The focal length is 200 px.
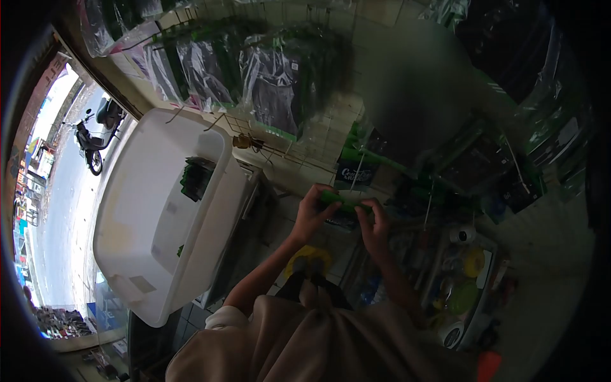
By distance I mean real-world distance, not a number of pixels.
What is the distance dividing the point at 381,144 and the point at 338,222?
0.196 m

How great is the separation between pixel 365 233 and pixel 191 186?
31.43 inches

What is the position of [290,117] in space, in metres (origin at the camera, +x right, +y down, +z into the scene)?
(-0.019, -0.102, 0.289)

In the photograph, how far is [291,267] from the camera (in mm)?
1220

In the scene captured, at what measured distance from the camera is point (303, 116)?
285 millimetres

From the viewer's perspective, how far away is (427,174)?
0.349 meters

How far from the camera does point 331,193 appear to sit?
1.141 feet

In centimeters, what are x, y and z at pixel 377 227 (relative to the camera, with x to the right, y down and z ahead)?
(13.4, 8.0, 33.3)

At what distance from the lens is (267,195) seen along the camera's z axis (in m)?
1.206

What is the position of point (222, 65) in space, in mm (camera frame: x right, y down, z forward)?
(-137, -200, 267)

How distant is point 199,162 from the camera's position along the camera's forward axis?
0.852 metres

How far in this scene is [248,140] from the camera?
0.850 m

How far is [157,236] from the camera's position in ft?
2.597

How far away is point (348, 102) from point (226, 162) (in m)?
0.354

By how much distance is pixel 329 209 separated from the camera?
354 mm
